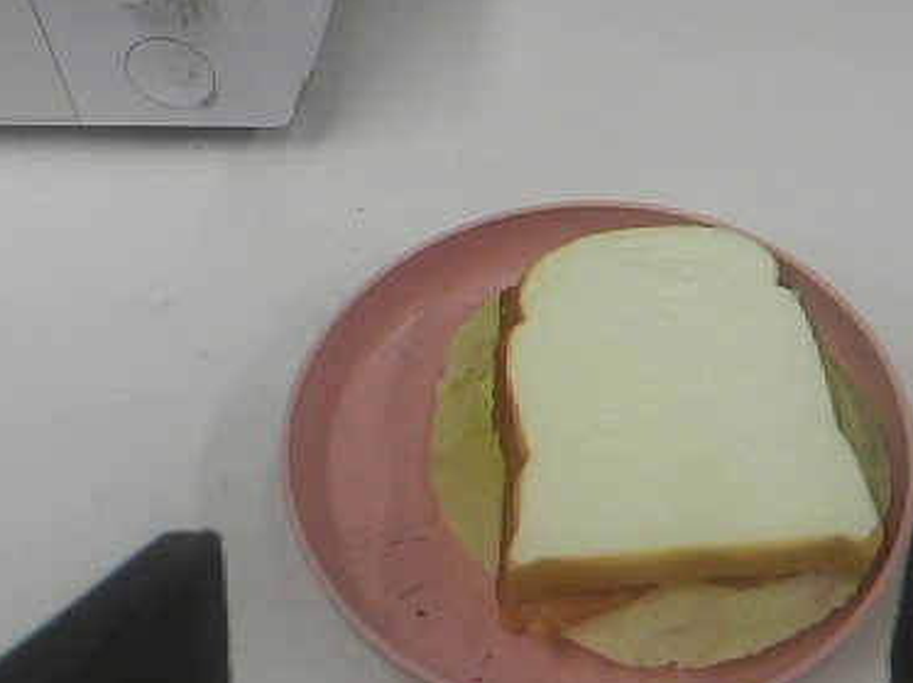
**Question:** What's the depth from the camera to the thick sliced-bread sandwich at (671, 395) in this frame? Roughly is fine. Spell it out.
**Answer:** three hundred eighty-two millimetres

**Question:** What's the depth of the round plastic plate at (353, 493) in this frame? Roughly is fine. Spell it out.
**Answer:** four hundred fifteen millimetres

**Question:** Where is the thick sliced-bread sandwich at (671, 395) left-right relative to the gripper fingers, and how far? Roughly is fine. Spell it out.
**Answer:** right forty millimetres

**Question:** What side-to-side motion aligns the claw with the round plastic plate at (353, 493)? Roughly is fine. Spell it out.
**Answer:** left sixty-five millimetres

